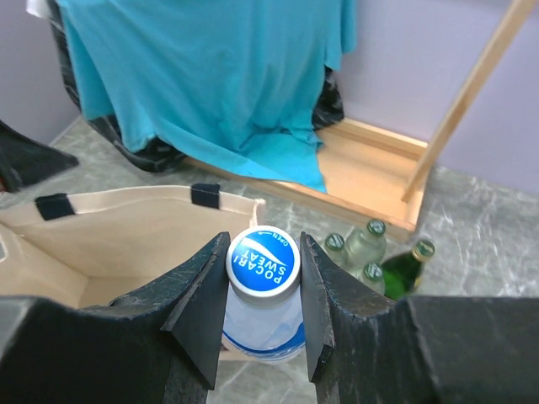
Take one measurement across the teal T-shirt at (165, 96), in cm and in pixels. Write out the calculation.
Physical span ≈ 53.8 cm
Endpoints: (71, 96), (339, 96)
Span in the image = 339 - 71 = 268 px
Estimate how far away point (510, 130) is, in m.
0.641
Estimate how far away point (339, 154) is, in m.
0.770
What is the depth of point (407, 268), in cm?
48.3
